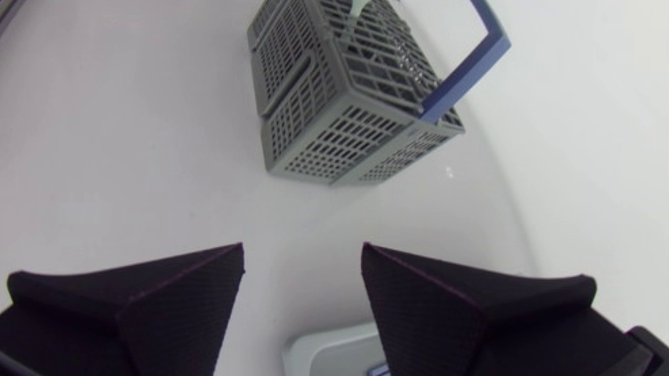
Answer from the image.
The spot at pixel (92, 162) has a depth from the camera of 6.7 inches.
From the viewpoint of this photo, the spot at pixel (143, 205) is 7.3 inches away.
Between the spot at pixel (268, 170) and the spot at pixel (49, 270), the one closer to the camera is the spot at pixel (49, 270).
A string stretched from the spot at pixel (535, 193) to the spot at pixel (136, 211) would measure 28.6 inches.
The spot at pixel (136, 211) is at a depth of 7.1 inches.
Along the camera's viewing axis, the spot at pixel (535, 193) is 23.5 inches out.
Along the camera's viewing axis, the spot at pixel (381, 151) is 10.3 inches out.
